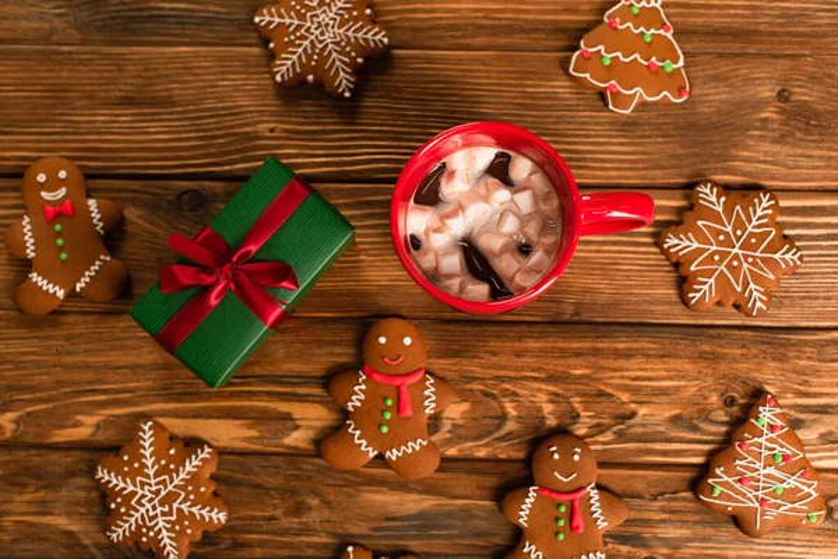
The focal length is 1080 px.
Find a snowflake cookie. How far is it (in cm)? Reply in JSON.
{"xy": [731, 249], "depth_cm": 55.4}
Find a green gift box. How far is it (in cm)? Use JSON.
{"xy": [243, 273], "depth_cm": 51.1}
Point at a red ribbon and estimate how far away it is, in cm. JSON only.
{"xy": [231, 271], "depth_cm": 51.0}
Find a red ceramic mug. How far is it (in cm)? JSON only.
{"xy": [563, 183], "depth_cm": 49.7}
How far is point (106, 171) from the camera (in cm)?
56.6
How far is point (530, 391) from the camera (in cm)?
55.6
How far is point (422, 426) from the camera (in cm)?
55.0
